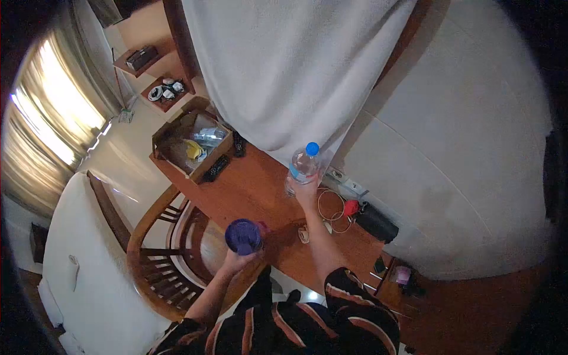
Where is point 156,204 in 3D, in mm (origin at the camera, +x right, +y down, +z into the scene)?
(-542, 122, 653)

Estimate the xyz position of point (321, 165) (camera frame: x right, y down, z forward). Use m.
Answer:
(0.134, -0.037, 0.576)

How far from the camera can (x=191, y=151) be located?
2.458 ft

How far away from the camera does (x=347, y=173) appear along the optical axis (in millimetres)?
629

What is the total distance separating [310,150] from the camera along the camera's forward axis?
17.37 inches

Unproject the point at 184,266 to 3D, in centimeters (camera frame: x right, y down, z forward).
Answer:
(-55.0, 51.2, 83.8)

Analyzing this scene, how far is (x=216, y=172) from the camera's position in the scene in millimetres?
752

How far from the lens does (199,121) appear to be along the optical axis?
2.447 feet

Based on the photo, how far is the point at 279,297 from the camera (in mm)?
1146

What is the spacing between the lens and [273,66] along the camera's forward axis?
356 millimetres

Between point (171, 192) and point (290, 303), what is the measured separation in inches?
45.42

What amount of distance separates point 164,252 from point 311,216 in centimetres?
79.6

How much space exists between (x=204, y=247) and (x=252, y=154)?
2.057 feet

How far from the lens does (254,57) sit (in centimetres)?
36.2

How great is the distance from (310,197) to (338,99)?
31.2cm

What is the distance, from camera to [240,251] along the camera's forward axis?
35.5 cm
